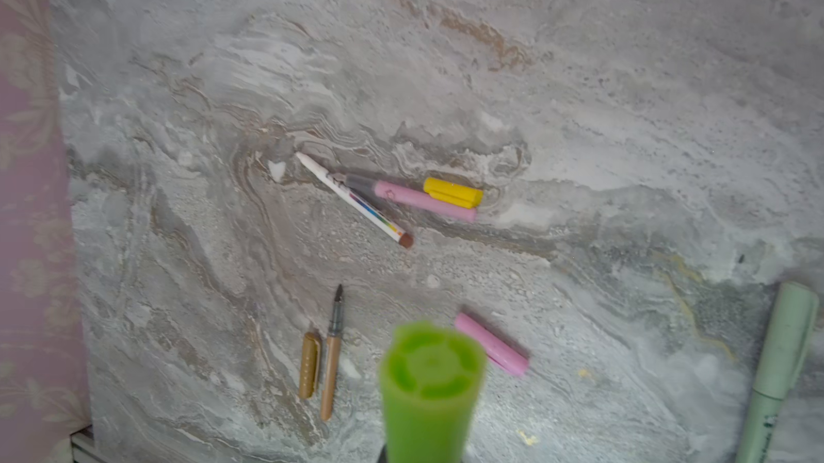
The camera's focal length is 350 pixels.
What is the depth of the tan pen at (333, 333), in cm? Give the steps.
True size: about 12.2 cm
Opposite edges: (325, 420), (339, 284)
Size in the image = sqrt((339 - 325)^2 + (420 - 284)^2) = 137 px
Depth = focal length * true size / size in the image = 350 * 12.2 / 137 = 31.2 cm
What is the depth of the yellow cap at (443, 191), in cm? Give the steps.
True size: about 4.3 cm
Opposite edges: (423, 186), (480, 201)
Size in the image = sqrt((480 - 423)^2 + (201 - 186)^2) = 59 px
Depth = focal length * true size / size in the image = 350 * 4.3 / 59 = 25.5 cm
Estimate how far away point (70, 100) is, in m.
0.448
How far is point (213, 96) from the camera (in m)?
0.343
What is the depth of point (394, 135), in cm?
27.0
